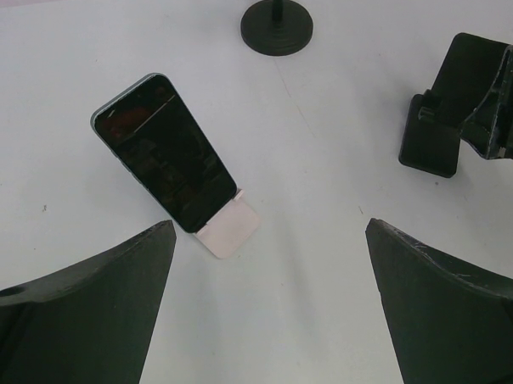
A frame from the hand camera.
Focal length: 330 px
Right now, the small white stand @ (236, 220) is 24 cm from the gripper tips.
The fingertips would draw even with the phone stand @ (276, 24) after a forward move of 42 cm.
